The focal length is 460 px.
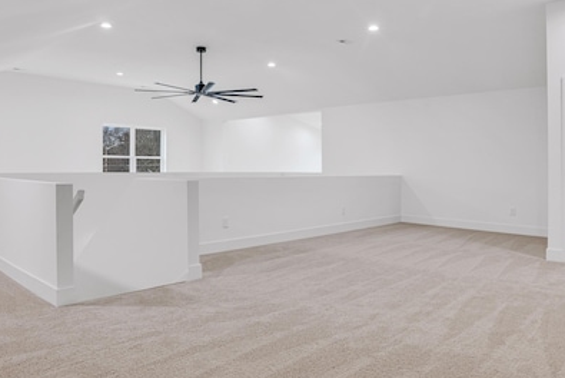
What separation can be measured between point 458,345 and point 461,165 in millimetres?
6128

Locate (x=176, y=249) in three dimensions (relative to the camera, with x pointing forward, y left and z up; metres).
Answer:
(4.26, 0.99, -0.56)

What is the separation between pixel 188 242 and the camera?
417 cm

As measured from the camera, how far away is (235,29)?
6647 millimetres

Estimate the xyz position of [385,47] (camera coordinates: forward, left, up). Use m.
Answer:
(7.11, -1.57, 2.17)

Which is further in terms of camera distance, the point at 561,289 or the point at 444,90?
the point at 444,90

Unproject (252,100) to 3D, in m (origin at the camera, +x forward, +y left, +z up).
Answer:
(10.95, 0.73, 2.10)

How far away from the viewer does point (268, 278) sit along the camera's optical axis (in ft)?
14.1

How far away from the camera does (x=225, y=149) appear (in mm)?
12599

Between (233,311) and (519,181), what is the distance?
6118 millimetres

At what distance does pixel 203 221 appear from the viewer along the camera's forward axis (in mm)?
5511

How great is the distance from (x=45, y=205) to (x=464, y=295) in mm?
3445

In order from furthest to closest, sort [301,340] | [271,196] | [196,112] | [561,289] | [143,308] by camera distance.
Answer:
1. [196,112]
2. [271,196]
3. [561,289]
4. [143,308]
5. [301,340]

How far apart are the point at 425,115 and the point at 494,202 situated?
2023 mm

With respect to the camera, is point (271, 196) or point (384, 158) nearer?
point (271, 196)

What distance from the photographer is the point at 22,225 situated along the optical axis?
4068 millimetres

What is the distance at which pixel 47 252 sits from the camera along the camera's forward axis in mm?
3551

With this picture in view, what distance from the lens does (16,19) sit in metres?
3.89

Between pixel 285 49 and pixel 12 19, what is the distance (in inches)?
175

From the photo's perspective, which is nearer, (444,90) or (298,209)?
(298,209)

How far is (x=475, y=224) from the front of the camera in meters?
8.11

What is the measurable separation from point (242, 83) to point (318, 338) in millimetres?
7685

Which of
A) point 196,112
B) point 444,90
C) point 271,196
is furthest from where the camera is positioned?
point 196,112
